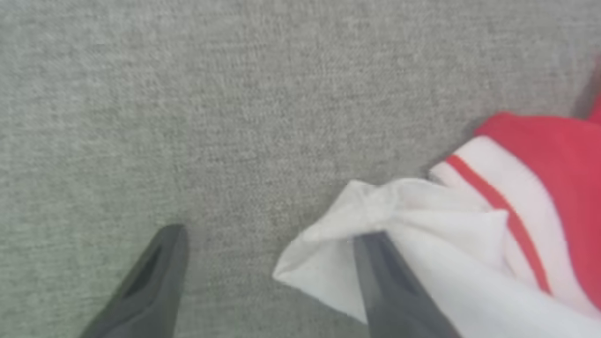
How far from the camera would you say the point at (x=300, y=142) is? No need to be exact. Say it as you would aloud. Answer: one hundred sixteen millimetres
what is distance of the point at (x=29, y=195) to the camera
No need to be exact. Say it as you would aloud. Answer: one hundred two millimetres
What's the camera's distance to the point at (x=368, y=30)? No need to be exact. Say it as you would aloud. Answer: one hundred twenty-six millimetres
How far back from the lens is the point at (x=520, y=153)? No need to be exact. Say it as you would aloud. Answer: one hundred fifteen millimetres
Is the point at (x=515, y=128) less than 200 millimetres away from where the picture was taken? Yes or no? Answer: yes
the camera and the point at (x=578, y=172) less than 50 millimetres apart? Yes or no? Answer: no
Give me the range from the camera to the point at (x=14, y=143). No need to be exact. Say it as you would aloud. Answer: one hundred four millimetres
